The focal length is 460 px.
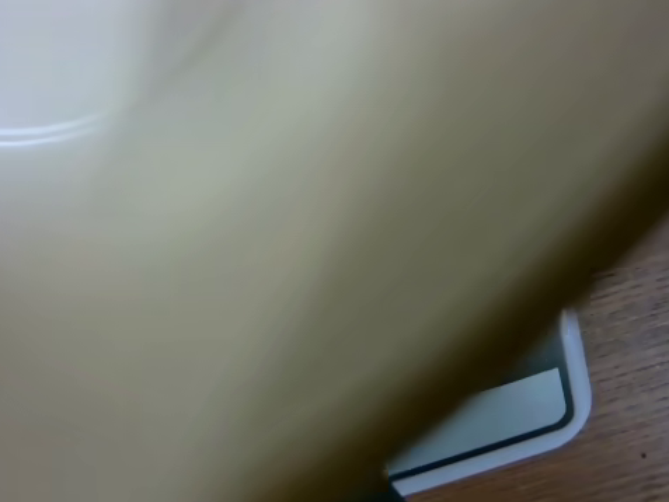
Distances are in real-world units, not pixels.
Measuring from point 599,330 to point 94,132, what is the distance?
15.4 centimetres

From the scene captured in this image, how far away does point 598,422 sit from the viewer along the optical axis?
131mm

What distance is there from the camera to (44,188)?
0.129 m

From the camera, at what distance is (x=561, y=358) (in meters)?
0.111

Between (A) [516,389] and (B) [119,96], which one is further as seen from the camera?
(B) [119,96]

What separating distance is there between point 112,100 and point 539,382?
13.7cm

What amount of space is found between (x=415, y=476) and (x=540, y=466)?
0.045m

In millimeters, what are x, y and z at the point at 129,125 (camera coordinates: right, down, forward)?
(-60, -37, 132)

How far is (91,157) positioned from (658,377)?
17.4 cm

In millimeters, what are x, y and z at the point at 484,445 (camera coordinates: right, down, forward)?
(36, 47, 111)

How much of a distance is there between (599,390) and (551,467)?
26 millimetres

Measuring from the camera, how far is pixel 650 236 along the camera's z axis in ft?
0.408

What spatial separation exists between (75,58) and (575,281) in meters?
0.154

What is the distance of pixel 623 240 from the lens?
0.125 m

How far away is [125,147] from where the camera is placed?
13.2cm

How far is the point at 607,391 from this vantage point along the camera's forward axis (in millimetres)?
130

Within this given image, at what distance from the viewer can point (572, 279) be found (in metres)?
0.127

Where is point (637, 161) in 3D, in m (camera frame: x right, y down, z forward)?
(0.083, -0.024, 0.126)

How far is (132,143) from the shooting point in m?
0.132
